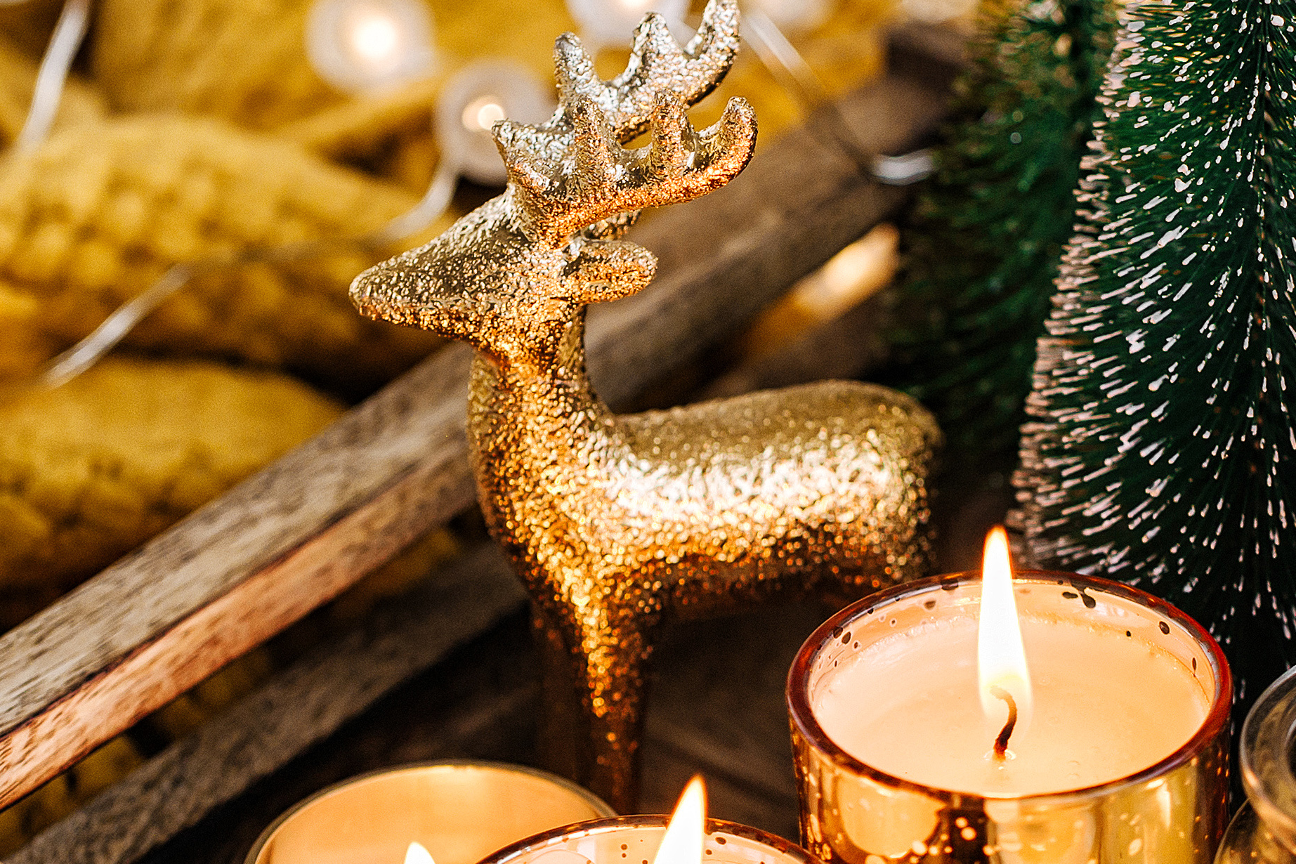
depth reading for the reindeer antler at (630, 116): 0.668 meters.
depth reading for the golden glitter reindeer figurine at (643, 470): 0.701 meters.
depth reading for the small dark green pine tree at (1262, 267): 0.691 meters.
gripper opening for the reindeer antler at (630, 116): 0.036 meters.
